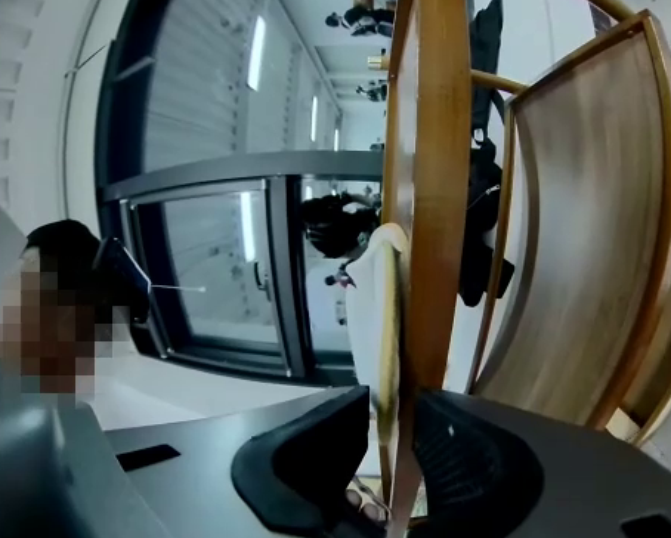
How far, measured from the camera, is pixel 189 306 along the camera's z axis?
3.670 feet

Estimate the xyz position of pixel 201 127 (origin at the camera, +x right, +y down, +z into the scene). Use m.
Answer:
(-1.618, -1.617, 2.318)

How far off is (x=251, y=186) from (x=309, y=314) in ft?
1.89

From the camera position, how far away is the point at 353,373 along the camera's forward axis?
1001mm

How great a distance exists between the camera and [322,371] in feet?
3.37

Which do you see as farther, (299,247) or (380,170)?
(299,247)

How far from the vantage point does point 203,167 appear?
2.468 feet

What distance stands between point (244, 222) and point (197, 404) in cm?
80.8

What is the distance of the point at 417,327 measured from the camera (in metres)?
0.09

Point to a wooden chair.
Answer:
(600,229)

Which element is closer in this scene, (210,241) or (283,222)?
(283,222)

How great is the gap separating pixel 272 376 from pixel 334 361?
0.999ft

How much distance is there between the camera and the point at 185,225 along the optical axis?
966mm

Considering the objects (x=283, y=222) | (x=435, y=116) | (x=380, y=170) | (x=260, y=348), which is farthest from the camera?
(x=260, y=348)

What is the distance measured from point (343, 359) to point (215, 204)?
0.91 m

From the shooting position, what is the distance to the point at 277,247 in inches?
32.44

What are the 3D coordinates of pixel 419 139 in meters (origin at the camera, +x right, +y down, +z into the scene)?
(0.031, -0.053, 0.080)

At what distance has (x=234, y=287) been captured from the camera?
100.3 centimetres
